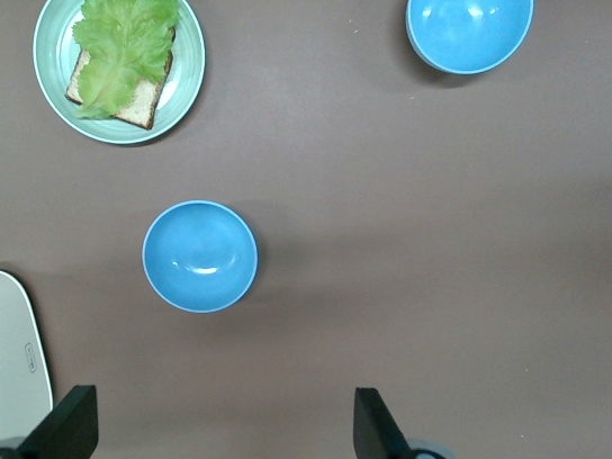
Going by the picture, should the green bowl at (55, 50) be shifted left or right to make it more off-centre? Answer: left
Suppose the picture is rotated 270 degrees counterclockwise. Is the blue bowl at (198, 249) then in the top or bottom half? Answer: top
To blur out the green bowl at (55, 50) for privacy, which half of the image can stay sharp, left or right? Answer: right
